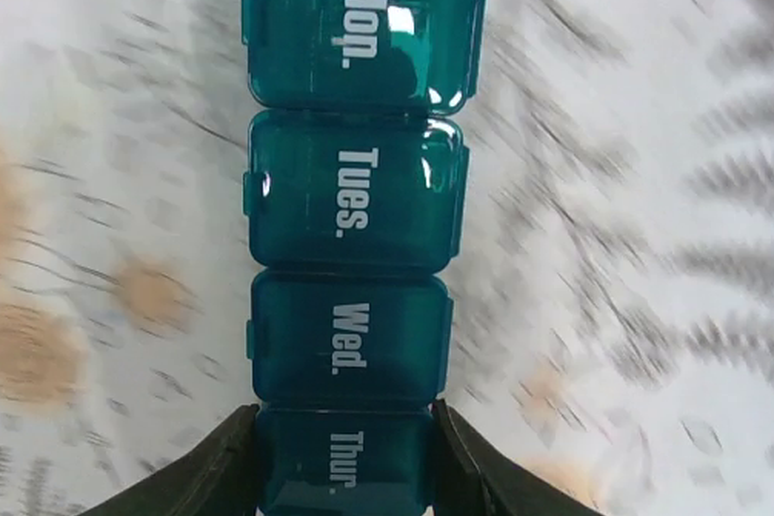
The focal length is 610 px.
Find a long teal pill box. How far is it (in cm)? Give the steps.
Position in the image: (357, 191)
Endpoints: (245, 188), (461, 198)
Span in pixels = √((461 - 245)² + (198 - 188)²) = 216 px
True span ≈ 4.0 cm
Depth = focal length × true span / span in pixels = 610 × 4.0 / 216 = 11.3 cm
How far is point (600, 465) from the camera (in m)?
0.165
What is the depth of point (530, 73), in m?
0.130
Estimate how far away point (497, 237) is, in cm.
14.3
